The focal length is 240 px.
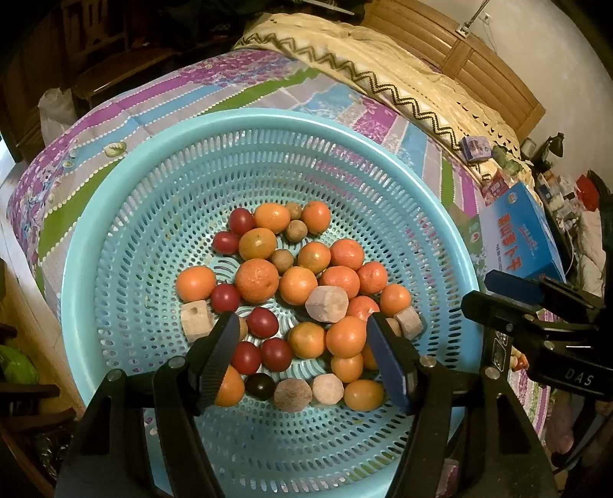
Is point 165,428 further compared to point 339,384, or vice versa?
point 339,384

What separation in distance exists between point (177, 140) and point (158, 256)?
110 millimetres

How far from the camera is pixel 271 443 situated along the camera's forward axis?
0.493 feet

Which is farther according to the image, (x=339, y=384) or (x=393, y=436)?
(x=339, y=384)

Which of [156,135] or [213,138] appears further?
[213,138]

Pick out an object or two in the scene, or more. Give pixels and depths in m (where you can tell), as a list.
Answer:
- wooden headboard [479, 69]
- cream blanket [383, 65]
- blue carton [517, 238]
- large turquoise perforated basket [127, 238]: 0.145 m

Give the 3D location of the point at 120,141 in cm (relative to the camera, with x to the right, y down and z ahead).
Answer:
(-29.0, -18.0, 25.0)

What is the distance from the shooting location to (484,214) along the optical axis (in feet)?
0.993

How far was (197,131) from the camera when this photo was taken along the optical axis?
175 millimetres

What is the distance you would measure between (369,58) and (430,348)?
846 mm

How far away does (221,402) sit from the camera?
160 millimetres

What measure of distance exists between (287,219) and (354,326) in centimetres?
13.7

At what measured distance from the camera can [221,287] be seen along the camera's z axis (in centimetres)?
20.7

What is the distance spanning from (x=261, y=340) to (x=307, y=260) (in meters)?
0.095

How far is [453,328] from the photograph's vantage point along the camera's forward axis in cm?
19.8

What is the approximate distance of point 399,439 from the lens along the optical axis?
0.134m

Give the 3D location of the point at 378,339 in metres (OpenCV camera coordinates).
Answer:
(0.032, 0.037, 0.098)

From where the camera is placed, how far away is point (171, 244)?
210 mm
